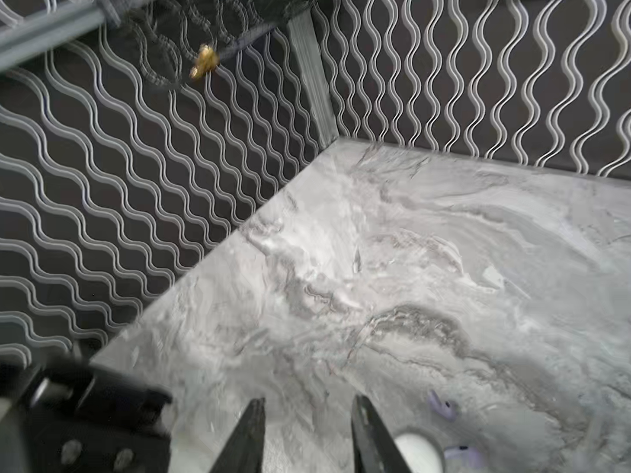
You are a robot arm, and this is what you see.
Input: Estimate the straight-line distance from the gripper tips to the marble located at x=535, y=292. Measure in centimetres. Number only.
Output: 37.7
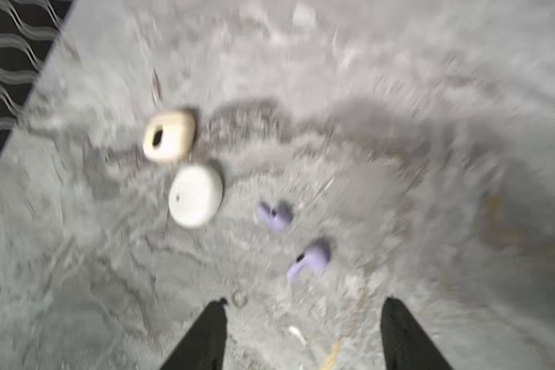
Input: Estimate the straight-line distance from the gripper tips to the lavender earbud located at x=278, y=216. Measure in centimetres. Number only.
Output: 13.5
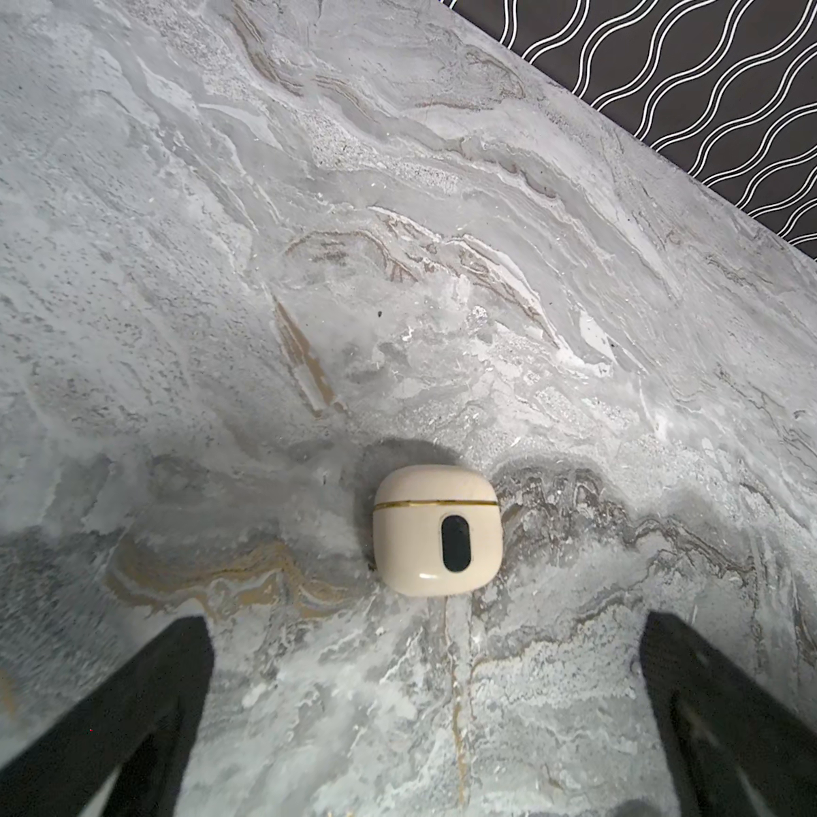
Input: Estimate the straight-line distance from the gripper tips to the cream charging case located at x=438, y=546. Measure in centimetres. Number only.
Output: 7.3
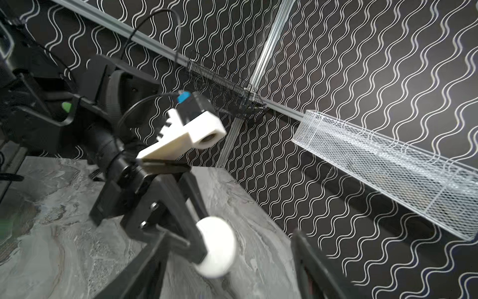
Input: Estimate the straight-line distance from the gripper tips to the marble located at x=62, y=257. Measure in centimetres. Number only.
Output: 37.7
